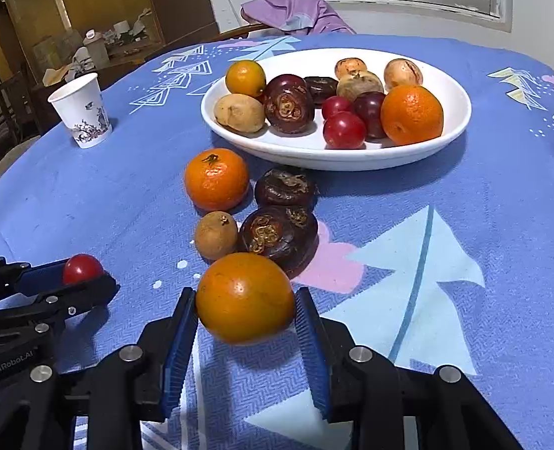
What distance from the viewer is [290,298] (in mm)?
113

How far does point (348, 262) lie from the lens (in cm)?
17.4

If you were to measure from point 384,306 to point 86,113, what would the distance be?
0.372 m

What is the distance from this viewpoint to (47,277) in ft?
0.522

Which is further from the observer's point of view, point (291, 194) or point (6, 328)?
point (291, 194)

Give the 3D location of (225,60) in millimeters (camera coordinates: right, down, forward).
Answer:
(-84, -283, 469)

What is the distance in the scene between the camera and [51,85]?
1.149 m

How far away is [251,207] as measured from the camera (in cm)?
21.5

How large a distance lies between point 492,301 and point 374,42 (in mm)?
464

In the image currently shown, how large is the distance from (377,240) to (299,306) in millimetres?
91

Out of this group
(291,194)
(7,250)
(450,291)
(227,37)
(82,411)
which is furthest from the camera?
(227,37)

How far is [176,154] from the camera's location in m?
0.279

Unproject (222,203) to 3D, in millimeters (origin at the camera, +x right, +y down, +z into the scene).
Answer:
(-36, -14, 199)

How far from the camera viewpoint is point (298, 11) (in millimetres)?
905

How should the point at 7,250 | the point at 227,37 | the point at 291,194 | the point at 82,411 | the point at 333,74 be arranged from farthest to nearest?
the point at 227,37
the point at 333,74
the point at 7,250
the point at 291,194
the point at 82,411

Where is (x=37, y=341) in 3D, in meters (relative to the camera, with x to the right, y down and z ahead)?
(-0.099, 0.051, 0.094)

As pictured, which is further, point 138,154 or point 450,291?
point 138,154

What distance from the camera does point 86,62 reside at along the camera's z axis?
1061 millimetres

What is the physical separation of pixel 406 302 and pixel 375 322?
21mm

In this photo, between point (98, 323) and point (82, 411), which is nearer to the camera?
point (82, 411)

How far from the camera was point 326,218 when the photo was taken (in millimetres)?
198

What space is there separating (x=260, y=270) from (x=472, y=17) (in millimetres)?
1459

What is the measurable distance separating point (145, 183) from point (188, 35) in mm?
1186
